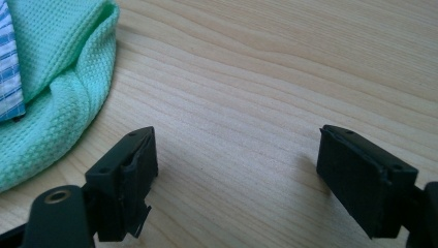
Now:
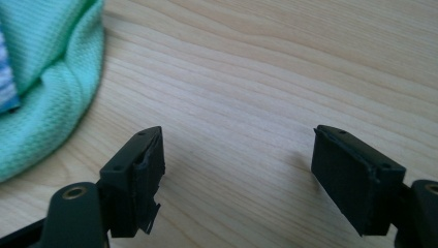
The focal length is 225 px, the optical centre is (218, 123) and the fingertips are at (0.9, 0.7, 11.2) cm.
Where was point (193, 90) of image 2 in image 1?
[205, 104]
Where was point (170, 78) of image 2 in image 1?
[182, 91]
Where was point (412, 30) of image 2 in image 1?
[429, 51]
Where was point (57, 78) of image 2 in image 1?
[66, 87]
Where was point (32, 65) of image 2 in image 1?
[42, 73]
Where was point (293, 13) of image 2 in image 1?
[307, 32]
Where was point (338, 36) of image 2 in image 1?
[353, 55]
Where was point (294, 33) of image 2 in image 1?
[309, 51]
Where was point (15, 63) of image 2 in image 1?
[24, 70]
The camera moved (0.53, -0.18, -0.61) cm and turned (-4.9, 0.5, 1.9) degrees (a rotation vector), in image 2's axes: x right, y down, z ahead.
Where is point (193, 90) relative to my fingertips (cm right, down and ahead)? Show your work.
Match in image 1: (205, 104)
Lens distortion: small
Corrected for the turn = (205, 104) rotated by (4.9, -0.5, -1.9) degrees = (202, 85)
Parallax in x = 202 - 193 = 9 px, too small to triangulate
Estimated depth ≈ 12.8 cm
Right of the camera = (x - centre x) * depth / focal length = (193 - 218) * 12.8 / 225 = -1.4 cm
Down from the camera = (y - centre y) * depth / focal length = (90 - 123) * 12.8 / 225 = -1.9 cm
From the fingertips = (right, down, depth) - fingertips = (-1.4, -1.9, 12.8) - (0.9, 0.7, 11.2) = (-2.3, -2.6, 1.6) cm
Would closing now pinch that exact spot? no
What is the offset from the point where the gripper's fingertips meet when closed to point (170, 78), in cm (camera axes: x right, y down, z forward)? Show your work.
Match in image 1: (182, 91)
Lens distortion: small
Corrected for the turn = (182, 91) rotated by (4.9, -0.5, -1.9) degrees = (178, 72)
Parallax in x = 178 - 170 = 8 px, too small to triangulate
Estimated depth ≈ 13.1 cm
Right of the camera = (x - centre x) * depth / focal length = (170 - 218) * 13.1 / 225 = -2.8 cm
Down from the camera = (y - centre y) * depth / focal length = (78 - 123) * 13.1 / 225 = -2.6 cm
From the fingertips = (right, down, depth) - fingertips = (-2.8, -2.6, 13.1) - (0.9, 0.7, 11.2) = (-3.7, -3.3, 1.9) cm
Would closing now pinch that exact spot? no
